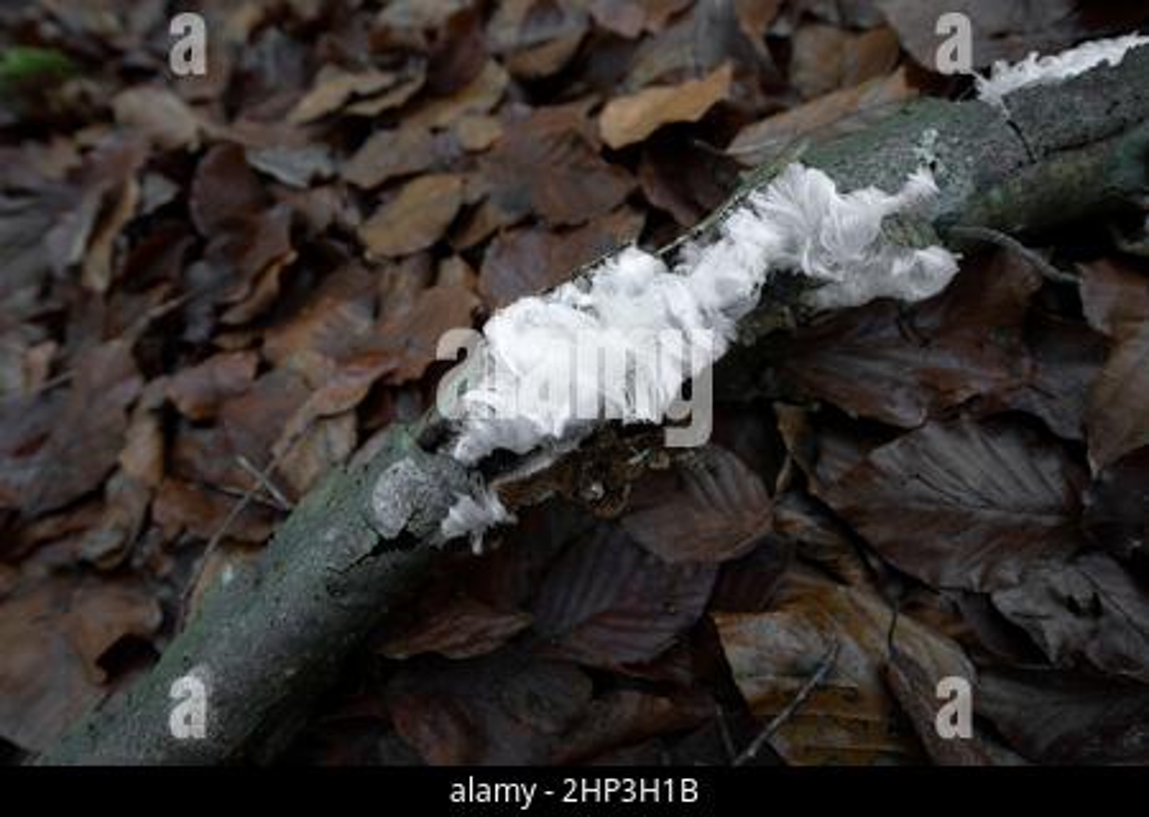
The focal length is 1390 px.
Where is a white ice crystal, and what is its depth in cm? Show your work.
Location: (680, 312)
Endpoints: (460, 419), (935, 190)
Size in the image = √((935 - 460)² + (419 - 190)²) = 527 px
Actual size ≈ 13.9 cm
Distance = focal length × actual size / size in the image = 1390 × 13.9 / 527 = 36.7 cm
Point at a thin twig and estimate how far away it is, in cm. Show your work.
Location: (1014, 248)
Endpoints: (951, 228), (1078, 282)
Size in the image = √((1078 - 951)² + (282 - 228)²) = 138 px
Actual size ≈ 3.9 cm
Distance = focal length × actual size / size in the image = 1390 × 3.9 / 138 = 39.3 cm
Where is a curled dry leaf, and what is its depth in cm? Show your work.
Location: (963, 504)
Endpoints: (823, 496), (1076, 504)
Size in the image = √((1076 - 823)² + (504 - 496)²) = 253 px
Actual size ≈ 7.2 cm
Distance = focal length × actual size / size in the image = 1390 × 7.2 / 253 = 39.6 cm
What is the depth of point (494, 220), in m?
0.490
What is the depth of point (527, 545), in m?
0.418
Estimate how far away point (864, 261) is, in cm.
38.3
